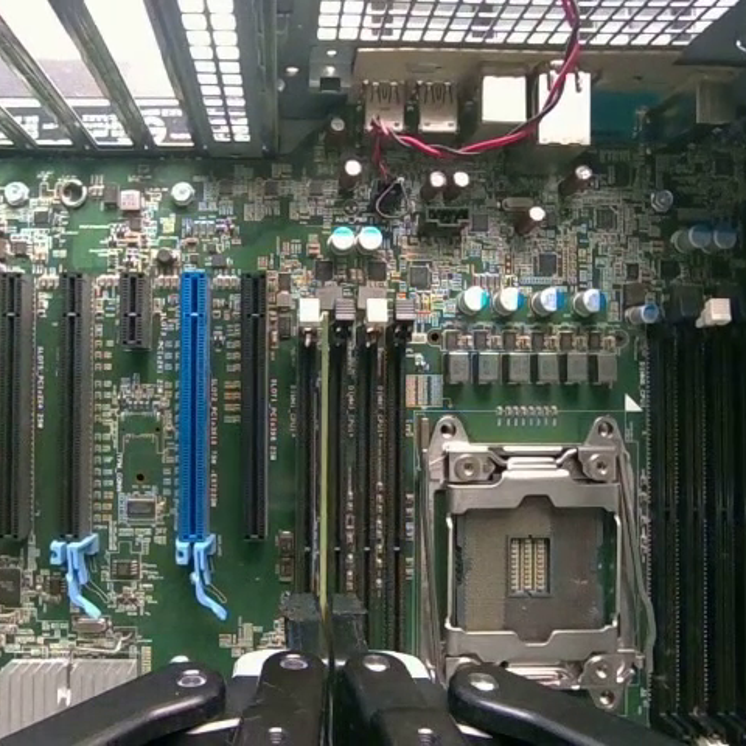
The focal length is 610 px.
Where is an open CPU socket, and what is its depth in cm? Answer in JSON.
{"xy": [527, 561], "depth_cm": 21.2}
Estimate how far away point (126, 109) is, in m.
0.184
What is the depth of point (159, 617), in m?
0.212
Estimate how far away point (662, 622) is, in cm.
21.3
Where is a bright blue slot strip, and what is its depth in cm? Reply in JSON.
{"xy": [193, 404], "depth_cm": 20.7}
